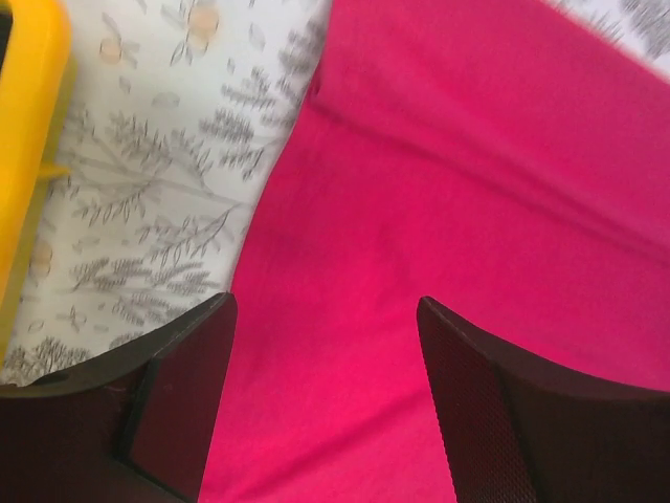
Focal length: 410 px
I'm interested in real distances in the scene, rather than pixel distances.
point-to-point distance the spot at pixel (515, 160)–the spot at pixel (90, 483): 227 mm
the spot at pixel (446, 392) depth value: 112 mm
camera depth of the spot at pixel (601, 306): 261 mm
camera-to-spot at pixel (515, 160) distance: 221 mm
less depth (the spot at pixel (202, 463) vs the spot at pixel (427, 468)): the spot at pixel (202, 463)
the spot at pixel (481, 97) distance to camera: 215 mm
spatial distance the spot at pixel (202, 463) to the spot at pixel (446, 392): 71 mm
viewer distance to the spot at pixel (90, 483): 66 mm
